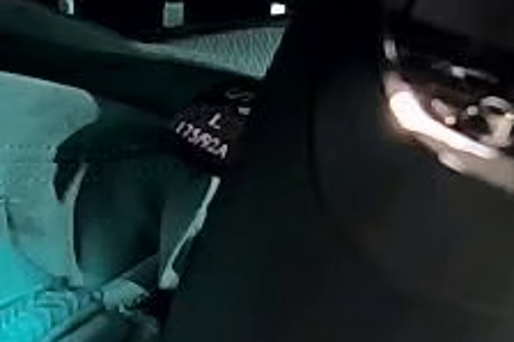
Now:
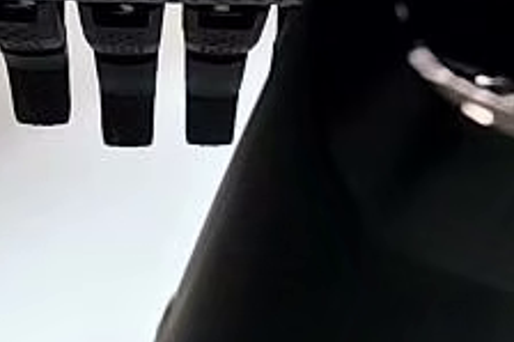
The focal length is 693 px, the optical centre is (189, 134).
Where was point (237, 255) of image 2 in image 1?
on the gripper
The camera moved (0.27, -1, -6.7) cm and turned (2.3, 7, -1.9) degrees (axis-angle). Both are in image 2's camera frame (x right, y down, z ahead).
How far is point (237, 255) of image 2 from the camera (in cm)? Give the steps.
Match in image 1: it moves with the camera, so can't triangulate
Estimated depth ≈ 6.4 cm
